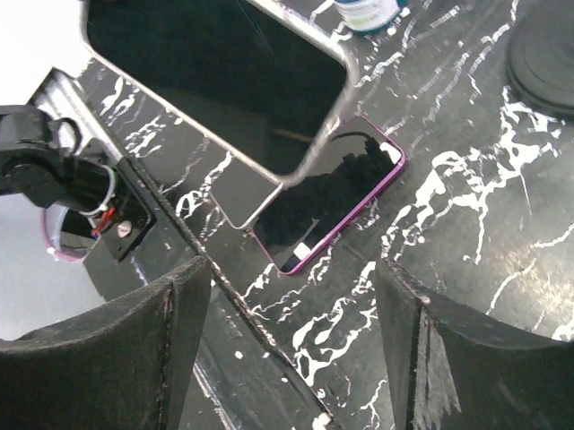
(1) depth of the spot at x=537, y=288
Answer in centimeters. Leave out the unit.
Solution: 24.6
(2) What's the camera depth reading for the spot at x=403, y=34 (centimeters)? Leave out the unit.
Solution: 35.7
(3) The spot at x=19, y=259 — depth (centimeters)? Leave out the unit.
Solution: 57.2
